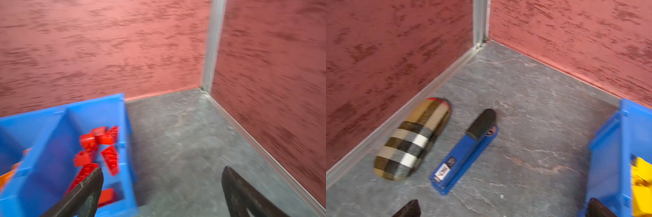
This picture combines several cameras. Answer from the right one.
Along the viewing direction, how far away is the blue stapler at column 466, row 150, in inches? Round it. Tell me briefly. Answer: Roughly 11 inches.
am i left of the blue stapler at column 466, row 150
(yes/no) Answer: No.
